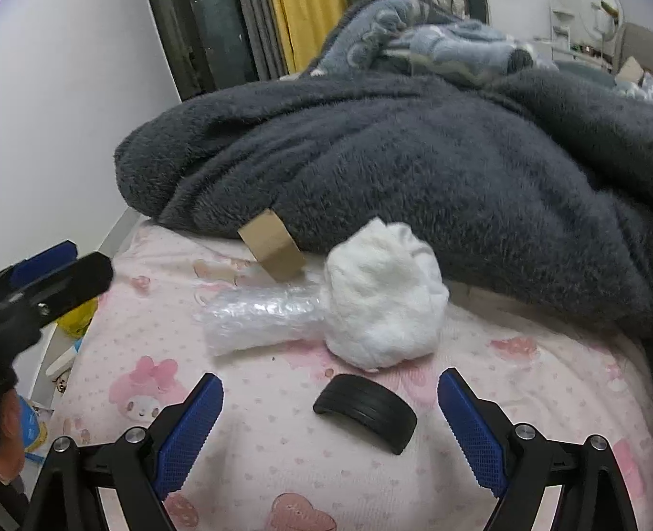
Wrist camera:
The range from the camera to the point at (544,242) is 4.8 in.
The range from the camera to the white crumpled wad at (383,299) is 5.4 in.
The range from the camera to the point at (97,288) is 3.8 in.
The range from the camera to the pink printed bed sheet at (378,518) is 3.4 in.
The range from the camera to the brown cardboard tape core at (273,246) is 5.9 in.
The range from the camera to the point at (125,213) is 49.7 in.
